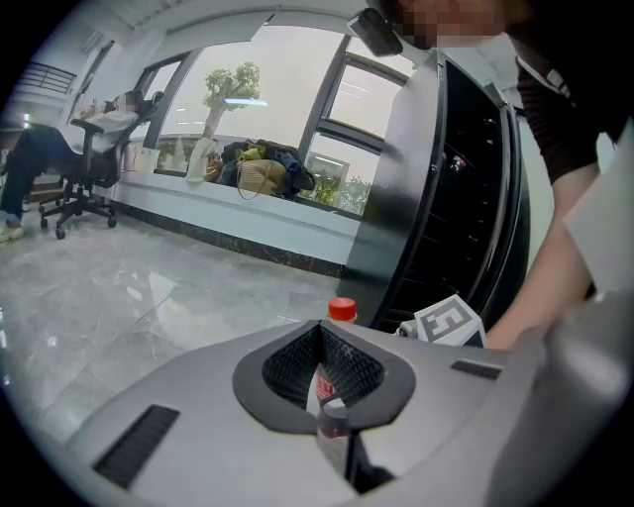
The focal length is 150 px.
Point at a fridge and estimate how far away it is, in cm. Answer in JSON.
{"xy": [446, 226], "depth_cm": 38.1}
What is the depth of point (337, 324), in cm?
10.1
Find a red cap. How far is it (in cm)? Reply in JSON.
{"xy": [342, 309], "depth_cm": 15.5}
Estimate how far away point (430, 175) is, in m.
0.28
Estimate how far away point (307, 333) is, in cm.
9.3
